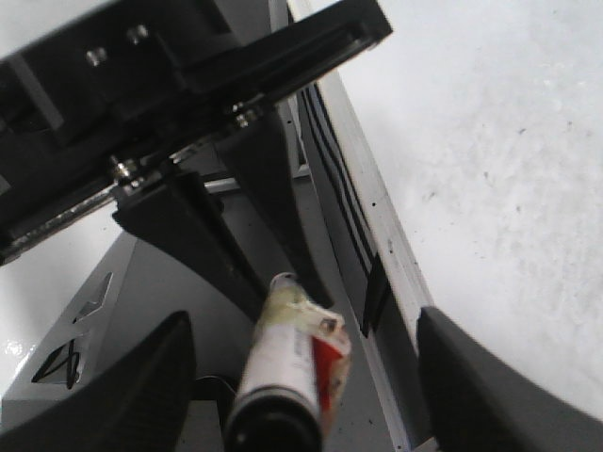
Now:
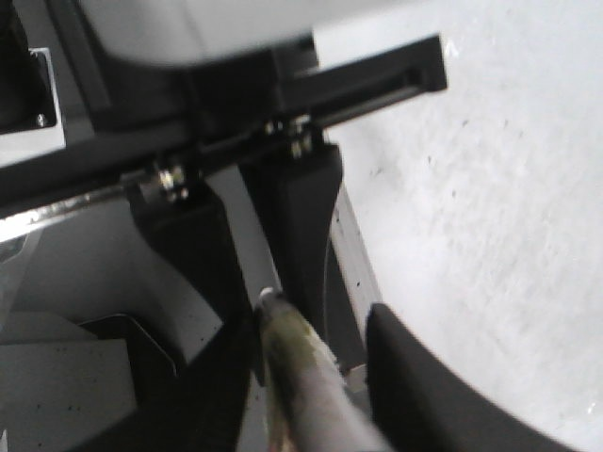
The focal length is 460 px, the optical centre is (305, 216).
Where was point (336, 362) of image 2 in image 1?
on the gripper
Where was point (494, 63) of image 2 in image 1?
[547, 64]
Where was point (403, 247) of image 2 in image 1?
[467, 275]
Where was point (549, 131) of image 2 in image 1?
out of view
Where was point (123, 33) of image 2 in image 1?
moved
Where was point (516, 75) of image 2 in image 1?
[574, 72]
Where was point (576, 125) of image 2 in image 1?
out of view
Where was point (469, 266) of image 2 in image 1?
[547, 289]
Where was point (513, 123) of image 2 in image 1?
[577, 123]
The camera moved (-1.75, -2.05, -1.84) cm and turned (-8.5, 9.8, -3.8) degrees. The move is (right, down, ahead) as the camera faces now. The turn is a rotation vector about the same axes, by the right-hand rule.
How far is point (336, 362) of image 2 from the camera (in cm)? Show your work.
Same point in image 1: it moves with the camera, so can't triangulate
Depth by eye ~ 10.3 cm
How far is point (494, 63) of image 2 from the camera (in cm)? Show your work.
Same point in image 1: (547, 64)
Lens distortion: small
With the camera's turn undone = (547, 64) rotated by (8.5, -9.8, 3.8) degrees = (476, 13)
Shift in y = 13 - 63 = -50 px
Pixels from centre = 13 - 216 = -203 px
Depth = (focal length * move down - pixels from centre * move ahead) / shift = (460 * (-2.05) - (-203) * (-1.84)) / (-50) = (-943 - 373.52) / (-50) = -1316.52 / (-50) = 26.3 cm
